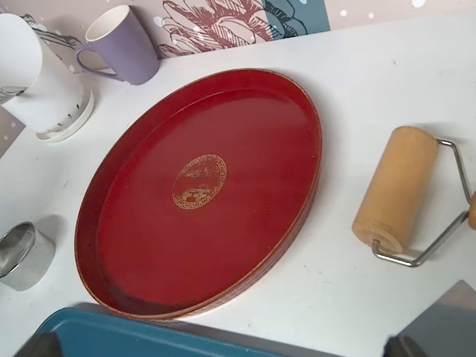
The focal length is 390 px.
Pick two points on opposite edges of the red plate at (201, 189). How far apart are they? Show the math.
True size ≈ 29.4 cm
Opposite edges: (96, 300), (304, 93)
Apparent size = √((304 − 96)² + (300 − 93)²) = 293 px
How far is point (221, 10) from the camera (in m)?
0.59
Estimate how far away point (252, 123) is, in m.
0.47
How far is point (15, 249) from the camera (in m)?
0.47
